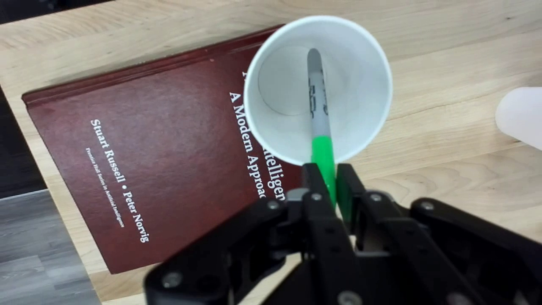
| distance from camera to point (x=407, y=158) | 14.1 inches. |
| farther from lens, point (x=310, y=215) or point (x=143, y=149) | Point (x=143, y=149). |
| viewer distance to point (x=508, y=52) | 13.0 inches. |
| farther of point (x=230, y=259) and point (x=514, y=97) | Point (x=514, y=97). |
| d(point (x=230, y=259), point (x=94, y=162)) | 10.0 inches. |
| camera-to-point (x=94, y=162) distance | 11.6 inches. |
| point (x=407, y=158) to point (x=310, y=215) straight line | 11.3 inches. |
